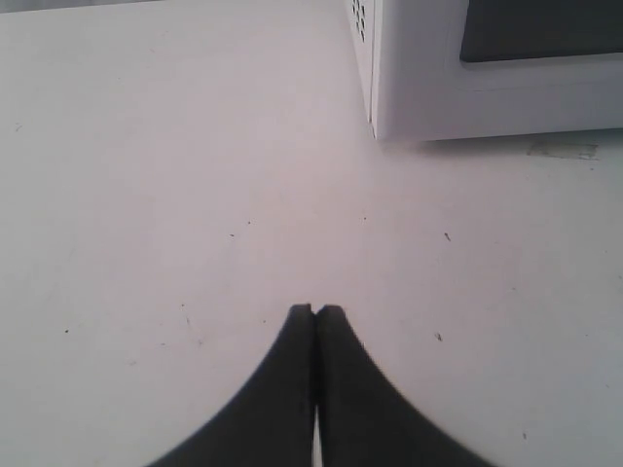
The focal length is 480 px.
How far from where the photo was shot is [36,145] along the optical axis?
0.414 m

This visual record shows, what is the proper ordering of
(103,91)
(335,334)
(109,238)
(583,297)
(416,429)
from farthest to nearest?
(103,91) > (109,238) > (583,297) > (335,334) > (416,429)

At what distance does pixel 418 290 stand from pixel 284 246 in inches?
3.49

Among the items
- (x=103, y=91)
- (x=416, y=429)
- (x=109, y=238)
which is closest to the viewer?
(x=416, y=429)

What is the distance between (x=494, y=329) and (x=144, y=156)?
0.960ft

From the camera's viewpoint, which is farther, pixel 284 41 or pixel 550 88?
pixel 284 41

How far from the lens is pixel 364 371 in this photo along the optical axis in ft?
0.281

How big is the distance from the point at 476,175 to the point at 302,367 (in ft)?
0.993

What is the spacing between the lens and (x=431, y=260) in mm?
298

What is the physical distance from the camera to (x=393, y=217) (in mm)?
327

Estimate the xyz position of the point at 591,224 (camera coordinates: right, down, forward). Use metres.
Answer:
(0.182, 0.008, 0.314)

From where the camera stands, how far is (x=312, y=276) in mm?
292

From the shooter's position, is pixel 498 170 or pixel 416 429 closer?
pixel 416 429

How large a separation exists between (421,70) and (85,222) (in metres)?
0.251

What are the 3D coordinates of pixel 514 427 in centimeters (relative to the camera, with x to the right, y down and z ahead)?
(9.3, 9.8, 22.1)

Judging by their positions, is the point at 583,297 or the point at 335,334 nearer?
the point at 335,334

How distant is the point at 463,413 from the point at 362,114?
272 mm

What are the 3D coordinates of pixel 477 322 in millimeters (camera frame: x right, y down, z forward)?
(91, 60, 263)

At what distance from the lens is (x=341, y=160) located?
379mm

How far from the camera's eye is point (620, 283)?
0.278 meters

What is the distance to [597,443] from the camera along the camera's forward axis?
0.702 feet

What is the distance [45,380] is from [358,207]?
21.1 cm

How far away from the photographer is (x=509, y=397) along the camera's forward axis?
231 mm
